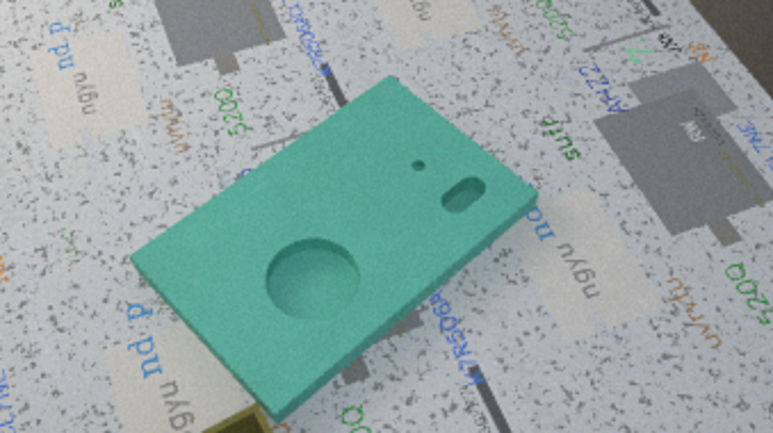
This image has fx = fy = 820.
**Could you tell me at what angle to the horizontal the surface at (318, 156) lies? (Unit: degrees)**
Approx. 0°.

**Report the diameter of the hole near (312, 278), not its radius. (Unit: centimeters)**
Approx. 4 centimetres.

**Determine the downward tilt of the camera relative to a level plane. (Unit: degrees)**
Approx. 56°.

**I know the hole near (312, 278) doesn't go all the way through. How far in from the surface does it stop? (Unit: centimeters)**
Approx. 1 centimetre.

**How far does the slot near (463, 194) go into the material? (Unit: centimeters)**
Approx. 1 centimetre.

